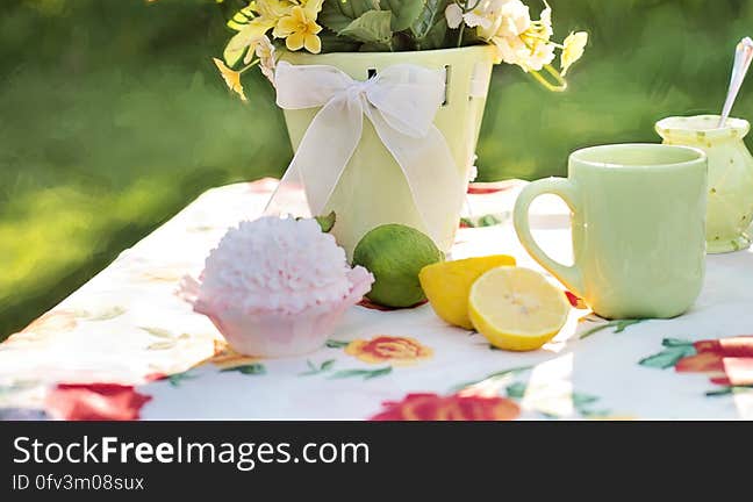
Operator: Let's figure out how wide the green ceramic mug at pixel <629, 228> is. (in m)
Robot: About 0.094 m.
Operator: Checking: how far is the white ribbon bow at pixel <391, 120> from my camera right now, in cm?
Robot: 98.1 cm.
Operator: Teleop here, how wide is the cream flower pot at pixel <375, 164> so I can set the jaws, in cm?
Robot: Approximately 13.1 cm.
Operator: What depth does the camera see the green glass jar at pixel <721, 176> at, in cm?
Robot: The depth is 102.5 cm.
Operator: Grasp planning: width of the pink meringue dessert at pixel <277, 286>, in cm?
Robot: About 9.5 cm across.
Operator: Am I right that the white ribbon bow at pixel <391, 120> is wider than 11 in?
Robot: no
